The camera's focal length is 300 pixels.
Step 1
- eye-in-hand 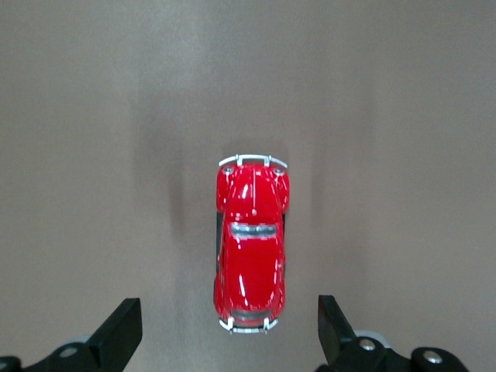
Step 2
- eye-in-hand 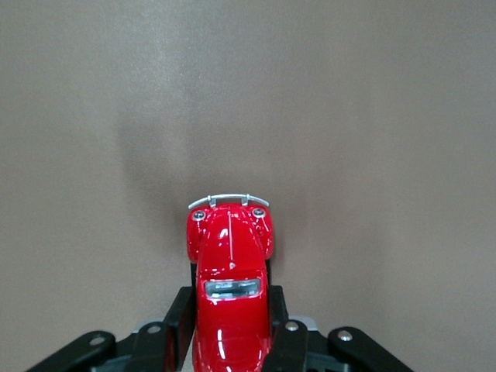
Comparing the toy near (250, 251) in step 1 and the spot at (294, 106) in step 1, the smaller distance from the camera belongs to the toy near (250, 251) in step 1.
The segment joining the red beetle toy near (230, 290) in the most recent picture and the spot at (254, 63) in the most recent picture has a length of 4.7 inches.
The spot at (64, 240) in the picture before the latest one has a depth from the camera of 7.5 inches.
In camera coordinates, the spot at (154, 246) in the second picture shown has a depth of 6.6 inches.
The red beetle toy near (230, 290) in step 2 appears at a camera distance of 5.4 inches.
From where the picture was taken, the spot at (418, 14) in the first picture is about 7.6 inches away.
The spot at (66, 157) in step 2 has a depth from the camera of 6.3 inches.
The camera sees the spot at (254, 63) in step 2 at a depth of 6.4 inches.
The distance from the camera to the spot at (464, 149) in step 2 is 7.0 inches.
